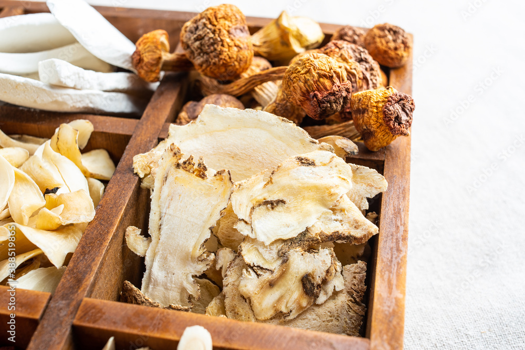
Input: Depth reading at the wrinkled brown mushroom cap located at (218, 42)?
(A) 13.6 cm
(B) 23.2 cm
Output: B
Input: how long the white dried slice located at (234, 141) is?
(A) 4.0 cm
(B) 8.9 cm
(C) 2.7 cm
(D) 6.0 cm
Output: D
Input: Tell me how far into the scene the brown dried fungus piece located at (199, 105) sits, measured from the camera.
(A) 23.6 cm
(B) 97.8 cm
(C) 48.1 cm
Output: A
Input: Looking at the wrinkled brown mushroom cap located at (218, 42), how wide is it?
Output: 2.5 cm
